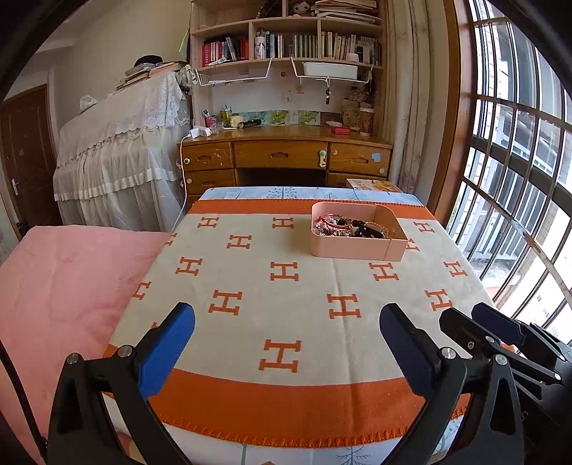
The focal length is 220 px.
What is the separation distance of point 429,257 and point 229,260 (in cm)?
39.6

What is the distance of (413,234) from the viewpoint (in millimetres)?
443

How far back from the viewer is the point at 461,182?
71.9 cm

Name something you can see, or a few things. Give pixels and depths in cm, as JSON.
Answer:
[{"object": "blanket", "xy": [286, 286], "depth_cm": 33.9}, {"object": "pink tray", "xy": [354, 249], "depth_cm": 37.2}]

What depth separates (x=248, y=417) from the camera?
0.181 metres

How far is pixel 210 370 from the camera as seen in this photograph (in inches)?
8.90

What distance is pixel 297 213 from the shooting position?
518mm

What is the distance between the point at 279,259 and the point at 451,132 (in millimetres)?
899

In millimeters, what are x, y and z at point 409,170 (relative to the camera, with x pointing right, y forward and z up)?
(659, 980, 383)

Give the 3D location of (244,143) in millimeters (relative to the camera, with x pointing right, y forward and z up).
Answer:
(-208, 1048, 516)

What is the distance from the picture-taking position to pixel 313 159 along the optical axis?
1064mm

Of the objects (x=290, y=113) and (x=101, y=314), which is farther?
(x=290, y=113)

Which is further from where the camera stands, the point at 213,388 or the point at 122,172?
the point at 122,172

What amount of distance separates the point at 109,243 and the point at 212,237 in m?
0.559

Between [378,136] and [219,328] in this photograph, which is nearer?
[219,328]

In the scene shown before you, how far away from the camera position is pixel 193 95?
108.8cm

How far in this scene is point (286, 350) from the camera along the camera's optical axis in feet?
0.828

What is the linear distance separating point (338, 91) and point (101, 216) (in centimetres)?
195.2
